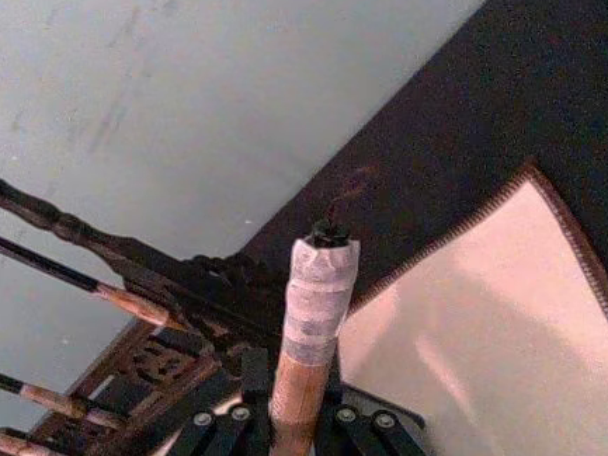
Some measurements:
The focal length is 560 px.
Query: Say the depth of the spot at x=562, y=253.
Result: 22.3 centimetres
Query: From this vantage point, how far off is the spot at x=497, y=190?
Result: 26.9 centimetres
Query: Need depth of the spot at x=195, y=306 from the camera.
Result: 27.2 centimetres
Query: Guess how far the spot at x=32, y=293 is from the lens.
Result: 56.6 centimetres
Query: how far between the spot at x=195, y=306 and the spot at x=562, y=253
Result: 16.4 centimetres
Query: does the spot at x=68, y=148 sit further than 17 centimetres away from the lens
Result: Yep
